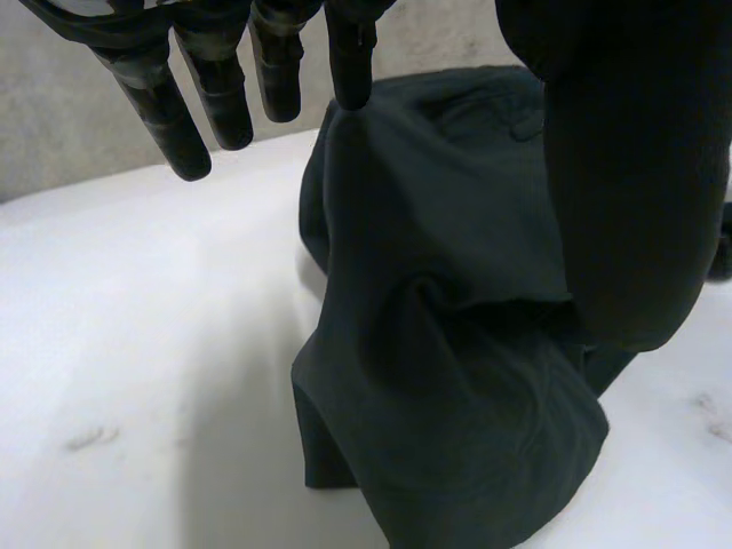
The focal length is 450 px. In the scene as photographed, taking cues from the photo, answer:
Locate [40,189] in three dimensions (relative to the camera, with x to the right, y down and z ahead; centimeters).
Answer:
(-48.9, -13.3, 66.6)

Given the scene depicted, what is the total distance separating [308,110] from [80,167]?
0.356 meters

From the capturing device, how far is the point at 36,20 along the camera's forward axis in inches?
22.74

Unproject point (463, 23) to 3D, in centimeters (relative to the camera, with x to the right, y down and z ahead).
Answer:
(15.8, -41.6, 72.7)

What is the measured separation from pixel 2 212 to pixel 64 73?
207 millimetres

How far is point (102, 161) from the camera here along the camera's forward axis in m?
0.676

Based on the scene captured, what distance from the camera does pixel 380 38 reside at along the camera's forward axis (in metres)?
0.704

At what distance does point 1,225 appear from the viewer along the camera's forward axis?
54.5 cm

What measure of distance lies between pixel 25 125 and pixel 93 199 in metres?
0.171

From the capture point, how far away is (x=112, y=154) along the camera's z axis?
26.56 inches

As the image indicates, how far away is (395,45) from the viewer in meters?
0.714

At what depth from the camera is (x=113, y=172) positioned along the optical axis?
2.245 ft

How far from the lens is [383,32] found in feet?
2.296

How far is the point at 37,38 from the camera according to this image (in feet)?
1.921

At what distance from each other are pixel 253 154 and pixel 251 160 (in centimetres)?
2.6

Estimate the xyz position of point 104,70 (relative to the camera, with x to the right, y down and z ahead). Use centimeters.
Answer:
(-36.7, -29.1, 62.1)
